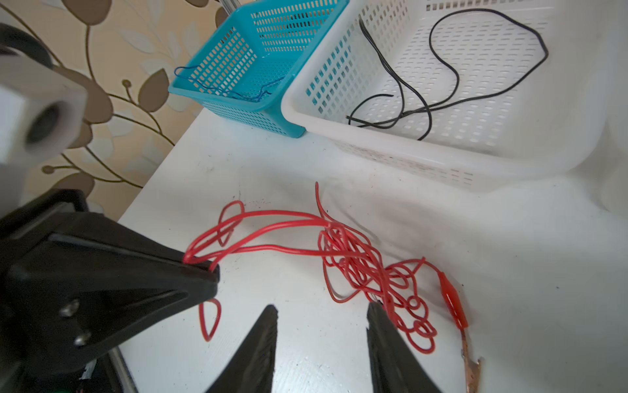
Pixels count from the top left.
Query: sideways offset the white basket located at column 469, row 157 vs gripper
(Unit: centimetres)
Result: 10.0 cm to the right.
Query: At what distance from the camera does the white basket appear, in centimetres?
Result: 14.6 cm.
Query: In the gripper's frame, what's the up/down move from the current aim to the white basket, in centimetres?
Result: 4.0 cm up.
